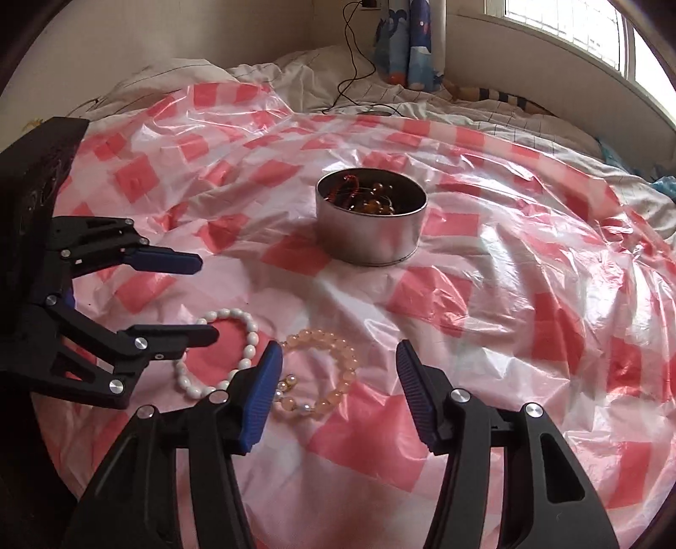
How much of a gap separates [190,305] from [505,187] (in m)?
0.420

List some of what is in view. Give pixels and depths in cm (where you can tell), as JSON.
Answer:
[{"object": "round metal tin", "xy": [369, 233], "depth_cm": 19.2}, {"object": "blue patterned curtain", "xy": [406, 42]}, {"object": "black cable", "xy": [355, 72]}, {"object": "pale amber bead bracelet", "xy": [342, 361]}, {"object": "white bead bracelet", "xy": [251, 327]}]

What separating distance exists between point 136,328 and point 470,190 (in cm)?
37.2

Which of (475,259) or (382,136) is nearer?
(475,259)

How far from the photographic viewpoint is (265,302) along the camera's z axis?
187 mm

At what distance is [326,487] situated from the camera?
89 mm

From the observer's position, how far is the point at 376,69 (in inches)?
26.15

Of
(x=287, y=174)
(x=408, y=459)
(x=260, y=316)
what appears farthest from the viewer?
(x=287, y=174)

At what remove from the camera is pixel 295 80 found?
568mm

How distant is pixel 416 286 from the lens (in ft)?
0.611

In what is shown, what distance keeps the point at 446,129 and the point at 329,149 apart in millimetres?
263

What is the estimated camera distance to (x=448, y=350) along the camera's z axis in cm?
15.6

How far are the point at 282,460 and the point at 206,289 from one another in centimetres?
14.7

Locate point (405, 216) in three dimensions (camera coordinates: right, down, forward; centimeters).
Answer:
(4.9, -5.0, 18.5)

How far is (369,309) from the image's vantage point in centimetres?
17.6

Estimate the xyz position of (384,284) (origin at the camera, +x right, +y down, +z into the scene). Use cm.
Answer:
(3.3, 0.0, 18.9)

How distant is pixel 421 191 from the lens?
0.708 ft
